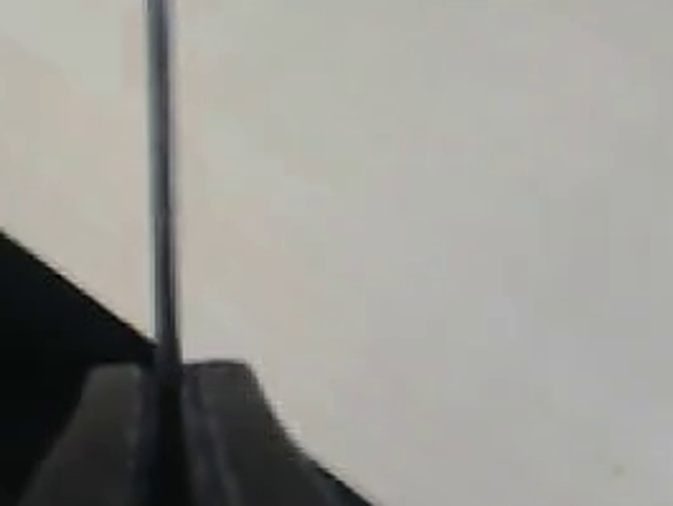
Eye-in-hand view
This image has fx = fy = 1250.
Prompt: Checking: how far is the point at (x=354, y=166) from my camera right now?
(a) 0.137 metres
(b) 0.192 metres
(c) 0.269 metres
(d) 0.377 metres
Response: c

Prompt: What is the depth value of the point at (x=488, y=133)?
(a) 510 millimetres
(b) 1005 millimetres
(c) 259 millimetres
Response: c

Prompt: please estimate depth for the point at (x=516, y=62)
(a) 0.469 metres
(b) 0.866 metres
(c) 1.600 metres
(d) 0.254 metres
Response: d

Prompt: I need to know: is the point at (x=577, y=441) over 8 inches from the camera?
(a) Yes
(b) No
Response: a

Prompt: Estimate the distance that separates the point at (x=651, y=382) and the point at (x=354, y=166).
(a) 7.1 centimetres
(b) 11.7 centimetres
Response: a

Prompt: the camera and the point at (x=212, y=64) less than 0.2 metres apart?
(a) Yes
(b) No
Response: b

